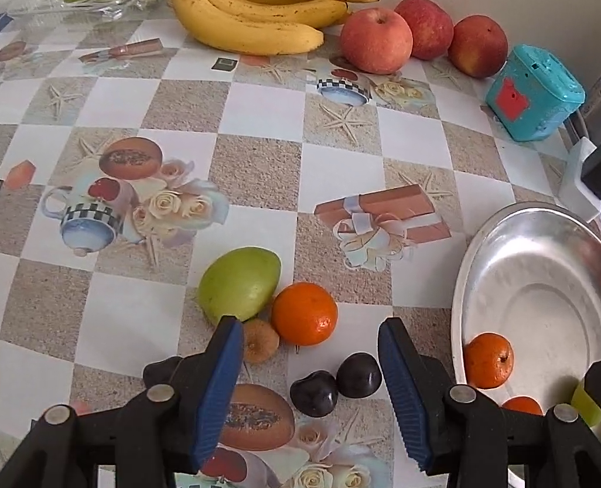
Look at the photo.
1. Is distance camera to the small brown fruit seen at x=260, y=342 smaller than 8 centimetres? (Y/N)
N
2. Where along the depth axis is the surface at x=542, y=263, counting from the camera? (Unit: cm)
26.3 centimetres
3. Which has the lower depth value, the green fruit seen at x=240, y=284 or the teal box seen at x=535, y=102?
the green fruit
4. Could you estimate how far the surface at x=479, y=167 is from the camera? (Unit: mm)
296 millimetres
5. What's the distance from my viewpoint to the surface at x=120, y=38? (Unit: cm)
31.5 centimetres
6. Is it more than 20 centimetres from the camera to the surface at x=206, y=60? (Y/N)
Y
